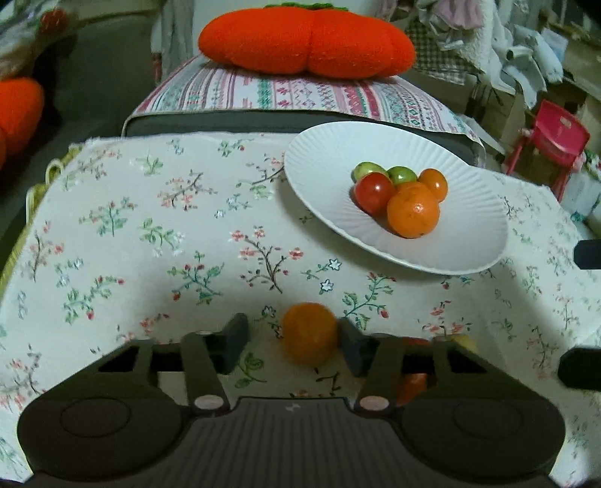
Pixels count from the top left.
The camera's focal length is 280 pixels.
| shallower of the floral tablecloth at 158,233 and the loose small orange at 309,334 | the loose small orange |
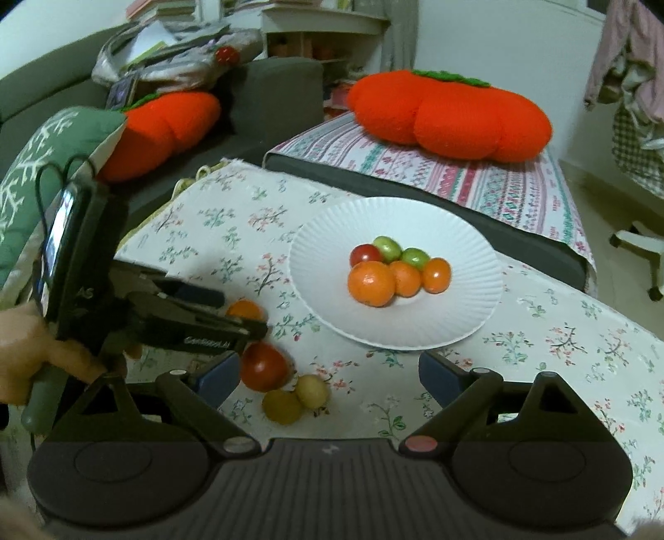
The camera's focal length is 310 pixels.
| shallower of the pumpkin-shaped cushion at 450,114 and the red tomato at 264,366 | the red tomato |
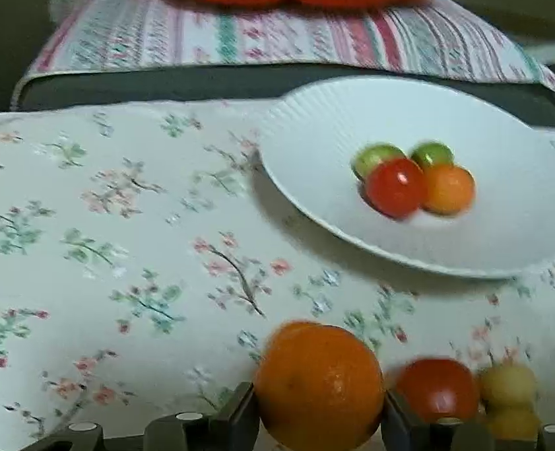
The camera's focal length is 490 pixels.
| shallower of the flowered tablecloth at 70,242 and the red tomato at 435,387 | the red tomato |
